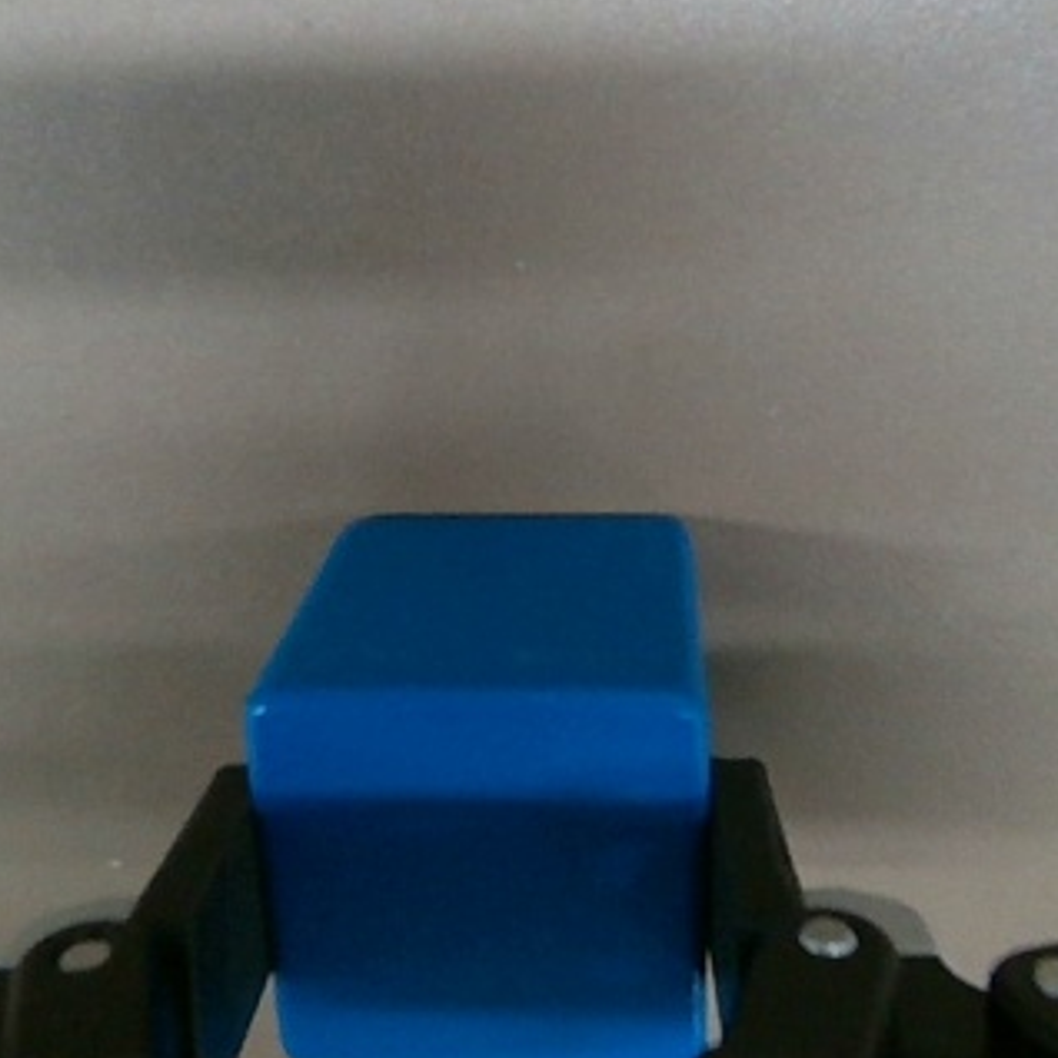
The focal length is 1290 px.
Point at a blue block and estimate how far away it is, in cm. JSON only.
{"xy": [480, 736], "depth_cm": 13.8}
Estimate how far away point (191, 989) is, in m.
0.119
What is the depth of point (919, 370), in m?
0.175
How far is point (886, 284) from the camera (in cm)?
17.2
